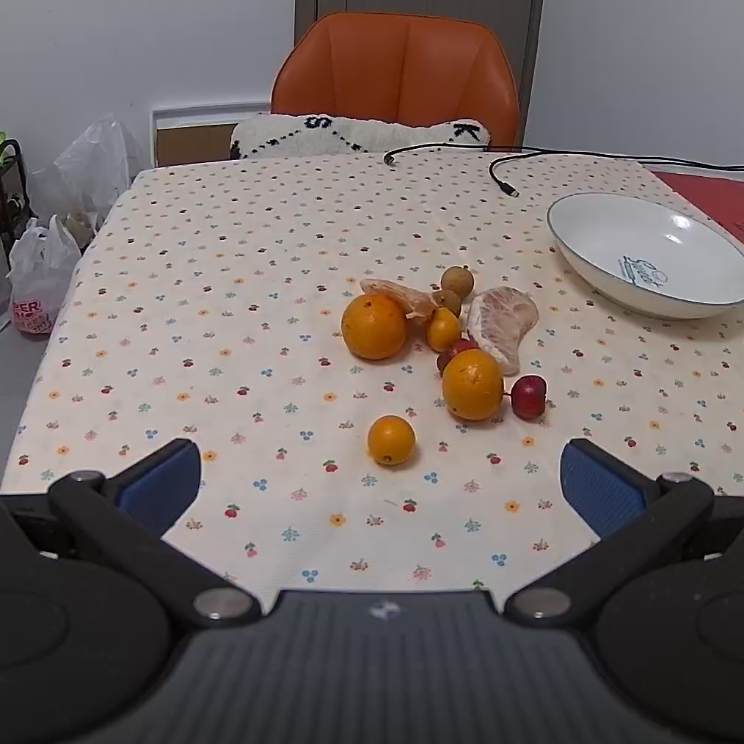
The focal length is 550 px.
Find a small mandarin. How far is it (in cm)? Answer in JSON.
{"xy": [391, 441], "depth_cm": 27.1}
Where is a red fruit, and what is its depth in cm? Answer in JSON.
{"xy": [529, 397], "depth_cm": 30.4}
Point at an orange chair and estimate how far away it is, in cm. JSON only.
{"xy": [397, 74], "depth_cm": 101.2}
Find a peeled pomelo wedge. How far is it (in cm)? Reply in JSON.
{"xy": [500, 323], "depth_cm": 36.6}
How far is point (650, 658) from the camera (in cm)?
4.6
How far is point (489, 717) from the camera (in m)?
0.04
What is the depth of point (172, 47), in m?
1.52
